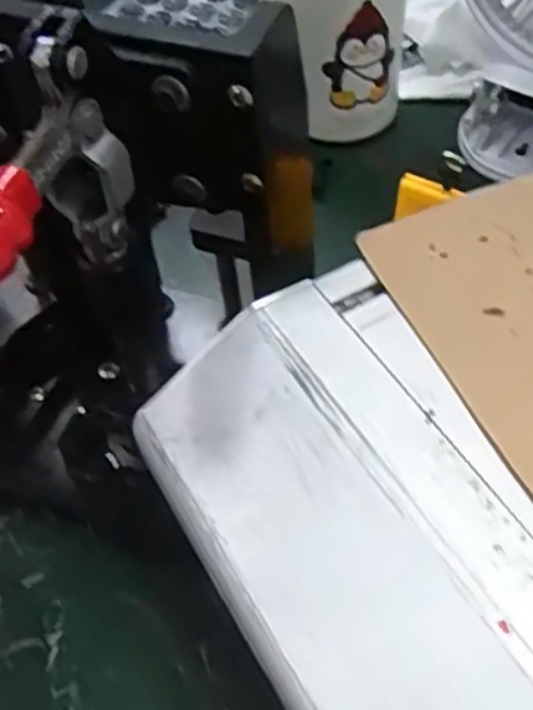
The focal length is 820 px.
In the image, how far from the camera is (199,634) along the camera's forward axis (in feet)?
1.134

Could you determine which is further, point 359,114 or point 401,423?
point 359,114

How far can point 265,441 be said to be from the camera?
0.803 ft

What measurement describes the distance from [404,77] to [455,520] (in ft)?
1.519

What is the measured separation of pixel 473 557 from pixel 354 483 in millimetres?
40

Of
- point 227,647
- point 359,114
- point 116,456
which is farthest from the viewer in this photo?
point 359,114

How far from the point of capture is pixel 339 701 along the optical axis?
20.8cm

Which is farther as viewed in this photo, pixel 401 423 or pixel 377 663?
pixel 401 423

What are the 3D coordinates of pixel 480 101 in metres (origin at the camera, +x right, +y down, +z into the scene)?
(0.147, -0.175, 0.544)

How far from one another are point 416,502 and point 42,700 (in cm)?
20.2

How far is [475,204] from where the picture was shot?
279 mm

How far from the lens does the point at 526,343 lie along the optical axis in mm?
242

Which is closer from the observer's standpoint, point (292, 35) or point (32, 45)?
point (32, 45)

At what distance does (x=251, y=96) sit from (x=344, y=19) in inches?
9.62

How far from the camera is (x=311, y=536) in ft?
0.752

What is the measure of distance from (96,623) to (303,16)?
33.6 centimetres

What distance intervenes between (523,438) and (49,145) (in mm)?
161

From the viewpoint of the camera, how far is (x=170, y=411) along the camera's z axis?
0.876 ft

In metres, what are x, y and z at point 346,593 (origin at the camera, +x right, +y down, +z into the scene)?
(0.022, 0.064, 0.219)

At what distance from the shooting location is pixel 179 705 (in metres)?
0.330

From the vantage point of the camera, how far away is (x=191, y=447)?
0.256m

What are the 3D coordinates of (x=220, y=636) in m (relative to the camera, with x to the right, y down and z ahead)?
(-0.018, 0.115, 0.343)

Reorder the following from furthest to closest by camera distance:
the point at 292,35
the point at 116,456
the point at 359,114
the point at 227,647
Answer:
the point at 359,114, the point at 116,456, the point at 227,647, the point at 292,35
